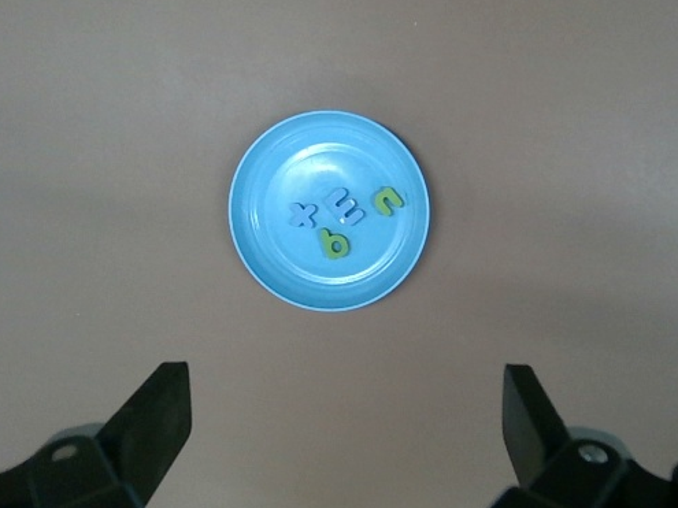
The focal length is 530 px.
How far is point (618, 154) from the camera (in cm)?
52.5
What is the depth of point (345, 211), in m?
0.534
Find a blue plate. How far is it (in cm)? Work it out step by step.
Location: (328, 193)
Edge pixels: (229, 210), (429, 210)
Span in the image = 429 - 229 = 200 px
Physical span: about 19.8 cm
Distance from the camera = focal length * physical span / span in the image = 530 * 19.8 / 200 = 52.5 cm
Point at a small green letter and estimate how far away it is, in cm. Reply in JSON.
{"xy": [334, 243], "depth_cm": 54.1}
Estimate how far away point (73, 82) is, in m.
0.551
